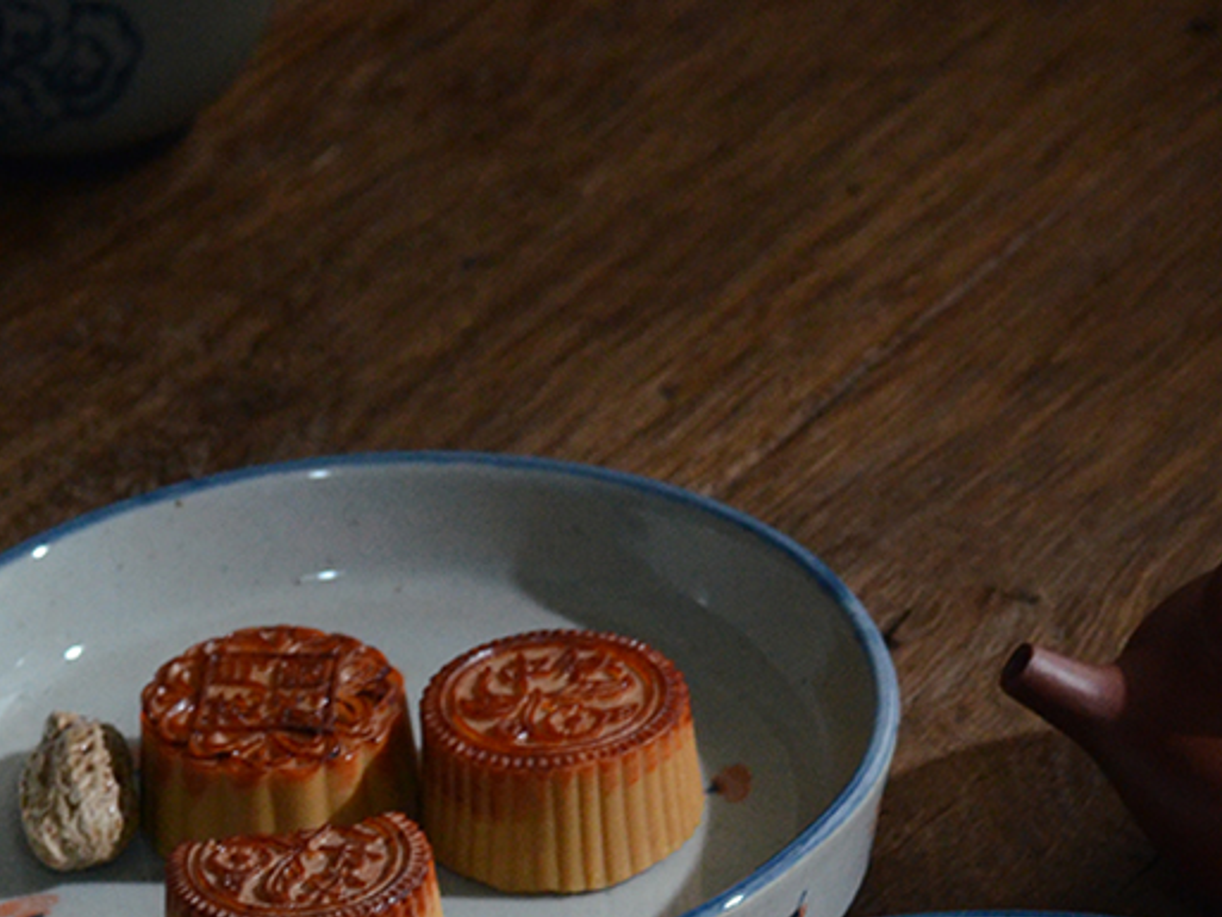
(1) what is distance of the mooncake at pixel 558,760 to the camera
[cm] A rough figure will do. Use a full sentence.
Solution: From the viewpoint of this photo, the mooncake at pixel 558,760 is 77cm away.
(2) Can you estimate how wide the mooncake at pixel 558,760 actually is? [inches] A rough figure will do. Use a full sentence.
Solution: Measured across, the mooncake at pixel 558,760 comes to 2in.
